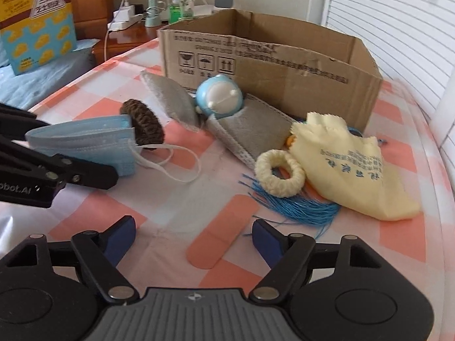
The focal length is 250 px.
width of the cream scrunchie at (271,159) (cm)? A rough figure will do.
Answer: 4 cm
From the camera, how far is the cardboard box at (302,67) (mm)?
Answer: 207 mm
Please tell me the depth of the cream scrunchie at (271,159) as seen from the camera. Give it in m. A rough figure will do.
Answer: 0.19 m
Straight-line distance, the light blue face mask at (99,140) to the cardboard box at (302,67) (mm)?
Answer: 190 mm
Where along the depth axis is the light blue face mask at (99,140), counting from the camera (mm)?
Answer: 157 mm
